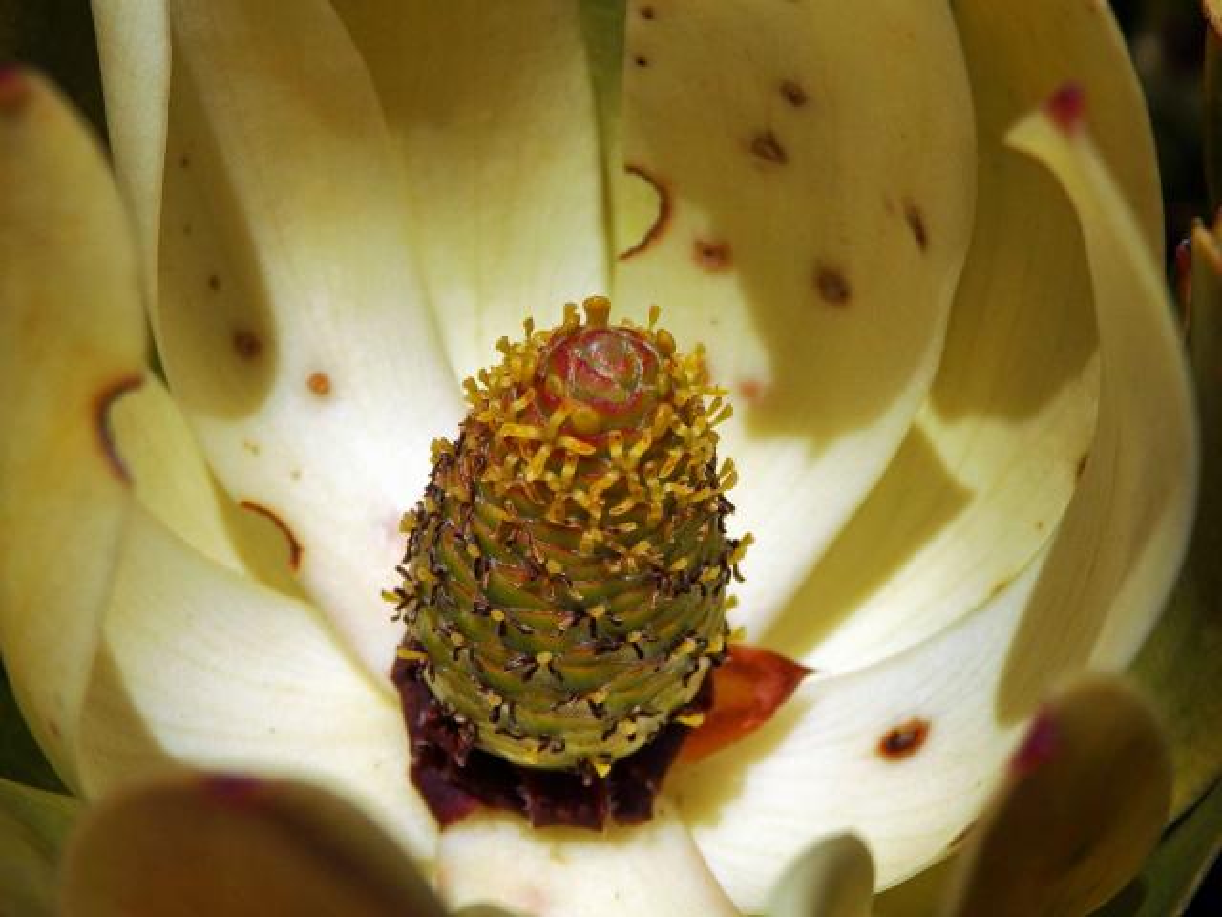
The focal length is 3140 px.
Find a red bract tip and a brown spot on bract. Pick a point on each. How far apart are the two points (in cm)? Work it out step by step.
Red bract tip: pixel (743, 698), depth: about 26.8 cm
Brown spot on bract: pixel (105, 423), depth: about 21.4 cm
Difference in the image plane: about 5.1 cm
Depth difference = 26.8 - 21.4 = 5.4 cm
Straight-line distance = sqrt(difference in the image plane^2 + depth difference^2) = sqrt(5.1^2 + 5.4^2) = 7.4 cm
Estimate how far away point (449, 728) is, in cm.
26.5
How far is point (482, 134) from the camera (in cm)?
29.1
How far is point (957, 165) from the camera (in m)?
0.264
